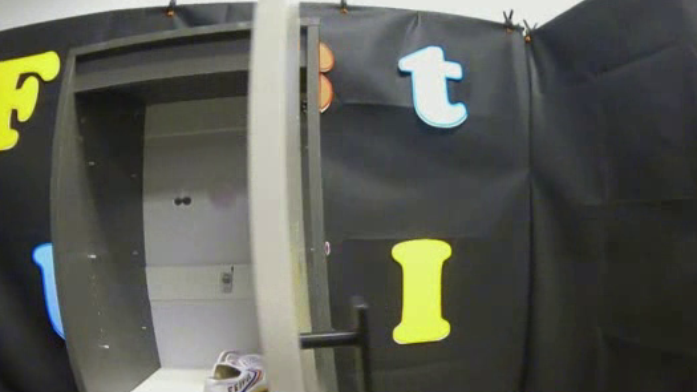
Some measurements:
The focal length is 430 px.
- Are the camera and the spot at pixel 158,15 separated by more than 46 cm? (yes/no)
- yes
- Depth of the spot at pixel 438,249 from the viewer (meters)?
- Its depth is about 1.073 m.
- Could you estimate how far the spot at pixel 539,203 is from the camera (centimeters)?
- 112.8 cm or so.
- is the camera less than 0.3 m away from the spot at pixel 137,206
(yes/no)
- no
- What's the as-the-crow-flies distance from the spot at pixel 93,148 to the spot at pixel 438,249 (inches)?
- approx 32.5 in
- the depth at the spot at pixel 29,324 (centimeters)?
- Roughly 79.3 cm from the viewpoint.
